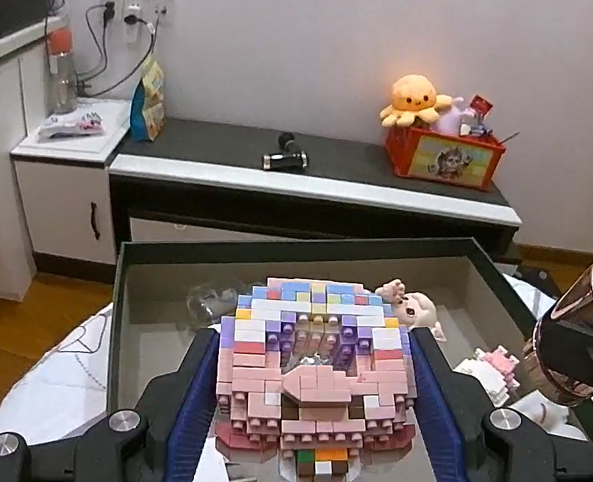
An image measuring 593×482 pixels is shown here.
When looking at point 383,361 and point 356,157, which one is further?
point 356,157

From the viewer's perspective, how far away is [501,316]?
0.980ft

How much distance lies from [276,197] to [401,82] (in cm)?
49.8

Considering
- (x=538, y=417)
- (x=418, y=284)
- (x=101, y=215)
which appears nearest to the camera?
(x=538, y=417)

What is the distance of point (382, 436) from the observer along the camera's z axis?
0.309ft

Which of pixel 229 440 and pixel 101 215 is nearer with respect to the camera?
pixel 229 440

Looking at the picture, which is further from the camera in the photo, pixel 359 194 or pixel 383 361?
pixel 359 194

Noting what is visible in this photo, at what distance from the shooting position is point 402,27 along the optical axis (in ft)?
3.73

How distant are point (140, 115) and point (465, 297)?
101.9cm

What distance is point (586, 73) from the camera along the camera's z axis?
119.2 cm

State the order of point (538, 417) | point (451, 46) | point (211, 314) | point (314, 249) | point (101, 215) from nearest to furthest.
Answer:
point (538, 417) < point (211, 314) < point (314, 249) < point (101, 215) < point (451, 46)

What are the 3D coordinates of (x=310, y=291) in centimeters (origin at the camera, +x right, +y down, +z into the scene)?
(0.4, 1.4, 11.3)

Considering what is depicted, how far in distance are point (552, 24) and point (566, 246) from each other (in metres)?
1.02

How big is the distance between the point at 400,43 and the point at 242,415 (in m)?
1.29

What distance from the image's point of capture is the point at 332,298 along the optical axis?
0.11m

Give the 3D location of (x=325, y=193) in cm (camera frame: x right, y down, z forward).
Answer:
(7.1, -11.8, 105.8)

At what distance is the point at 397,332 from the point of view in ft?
0.36

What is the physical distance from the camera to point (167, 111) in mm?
1278

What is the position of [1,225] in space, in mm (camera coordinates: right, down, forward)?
(-791, -35, 943)

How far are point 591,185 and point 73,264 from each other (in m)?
1.98

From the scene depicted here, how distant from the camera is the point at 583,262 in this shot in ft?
5.65

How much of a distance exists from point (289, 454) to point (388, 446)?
0.97 inches

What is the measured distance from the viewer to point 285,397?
0.09m
